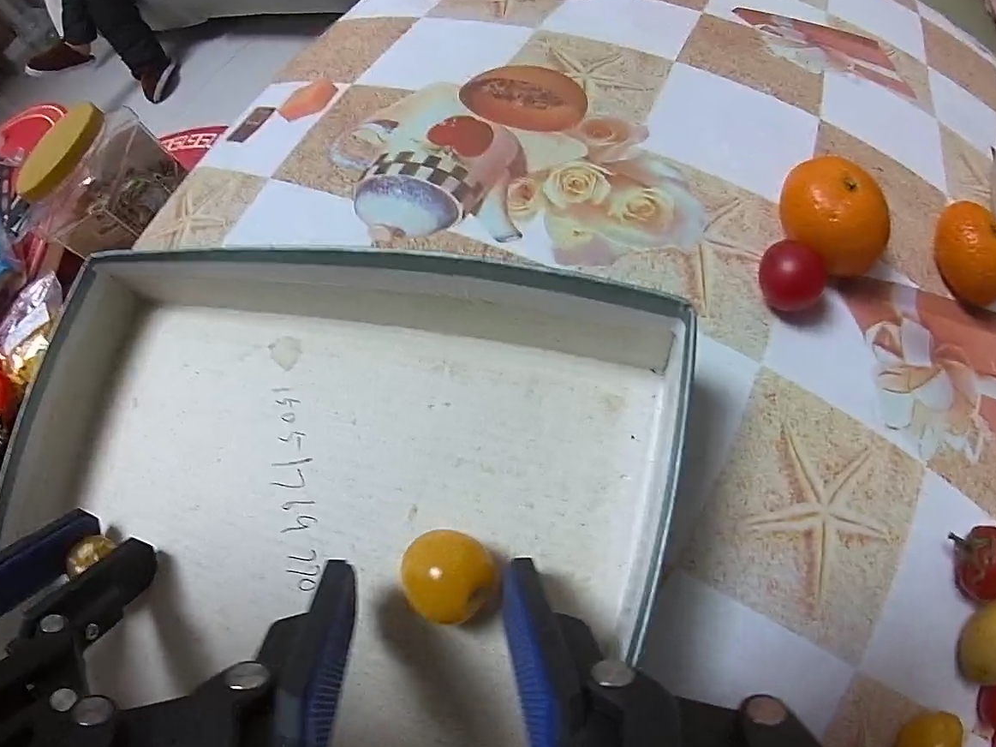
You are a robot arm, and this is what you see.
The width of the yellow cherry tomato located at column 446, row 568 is 2.2 centimeters.
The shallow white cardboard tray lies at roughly 14.2 centimeters from the camera.
